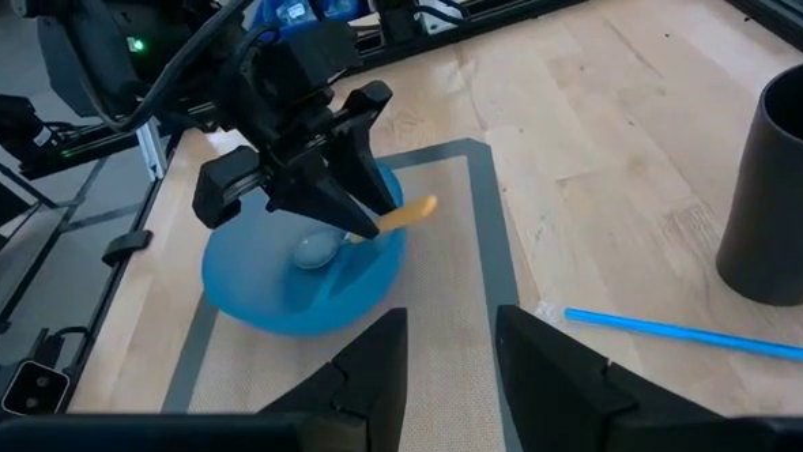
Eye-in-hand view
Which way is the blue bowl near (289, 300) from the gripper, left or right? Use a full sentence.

In this image, the blue bowl near (289, 300) sits on the gripper's left.

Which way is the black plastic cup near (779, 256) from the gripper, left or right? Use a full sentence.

In this image, the black plastic cup sits on the gripper's right.

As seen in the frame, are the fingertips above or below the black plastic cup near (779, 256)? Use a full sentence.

The fingertips appear below the black plastic cup near (779, 256) in the frame.

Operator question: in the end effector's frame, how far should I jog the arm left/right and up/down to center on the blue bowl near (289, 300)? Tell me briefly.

Shift 11.4 centimetres left and 12.1 centimetres down.

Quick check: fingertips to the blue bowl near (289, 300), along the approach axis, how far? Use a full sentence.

Only counting the approach direction, the blue bowl near (289, 300) is forward of the fingertip plane by 24.6 centimetres.

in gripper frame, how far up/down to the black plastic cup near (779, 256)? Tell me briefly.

Shift 3.5 centimetres down.

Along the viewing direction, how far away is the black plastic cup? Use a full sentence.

The camera is separated from the black plastic cup by 24.4 centimetres.

